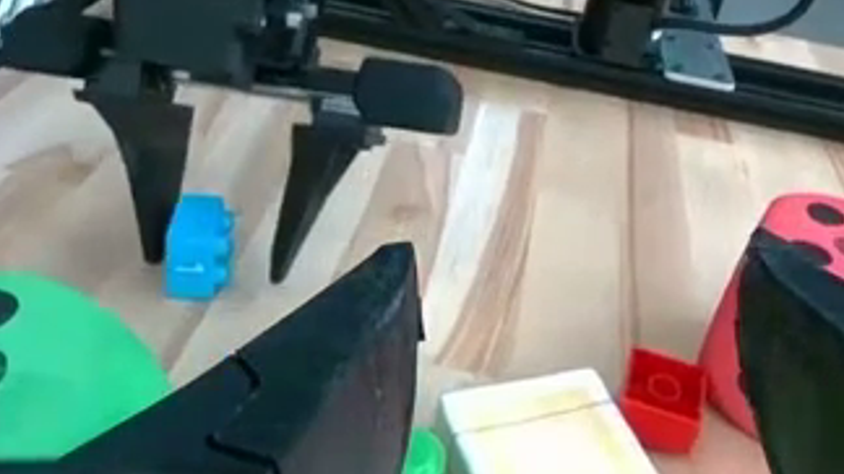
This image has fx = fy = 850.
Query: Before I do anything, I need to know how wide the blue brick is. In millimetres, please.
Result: 27
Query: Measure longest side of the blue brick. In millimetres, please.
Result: 45
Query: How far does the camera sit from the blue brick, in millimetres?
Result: 351
